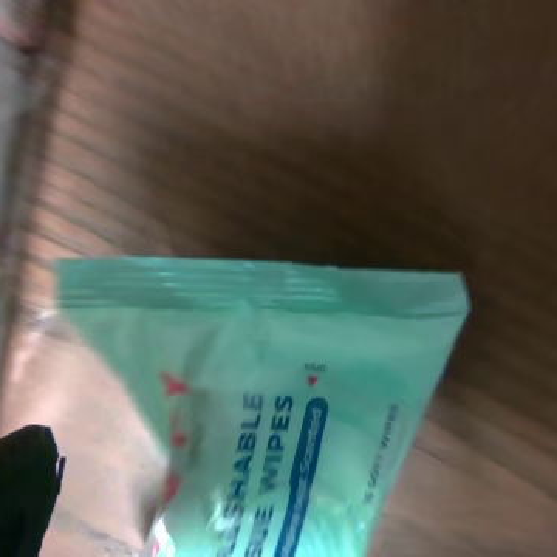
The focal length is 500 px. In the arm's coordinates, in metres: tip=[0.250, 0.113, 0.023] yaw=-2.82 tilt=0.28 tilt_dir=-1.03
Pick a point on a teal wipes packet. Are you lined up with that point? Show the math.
Teal wipes packet: at (277, 358)
Going straight down, the gripper lands at: (290, 456)
Error right in the picture ≈ -0.002 m
Error up in the picture ≈ 0.019 m
Picture right, in the arm's axes = (cos(yaw), sin(yaw)) = (cos(-2.82), sin(-2.82)) = (-0.949, -0.316)
Picture up, in the arm's axes = (-sin(yaw), cos(yaw)) = (0.316, -0.949)
Move = error right × picture right + error up × picture up = -0.002 × (-0.949, -0.316) + 0.019 × (0.316, -0.949) = (0.008, -0.017) m
Goal = tip + move = (0.250, 0.113) + (0.008, -0.017) = (0.258, 0.096) m
Length of the move = √(0.008² + (-0.017)²) = 0.019 m
Lined up (within 0.02 m)? 0.019 < 0.02, so yes
